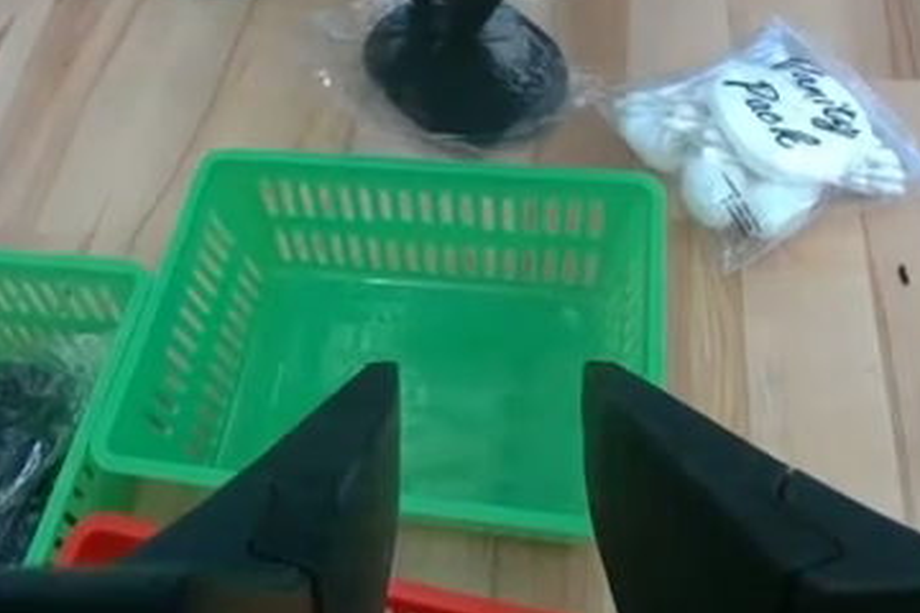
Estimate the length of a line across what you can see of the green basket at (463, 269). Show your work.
True size ≈ 15.1 cm
Opposite edges: (151, 300), (664, 364)
Size in pixels = √((664 − 151)² + (364 − 300)²) = 517 px
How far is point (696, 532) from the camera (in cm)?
7.3
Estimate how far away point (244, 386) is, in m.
0.291
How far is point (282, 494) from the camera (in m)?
0.069
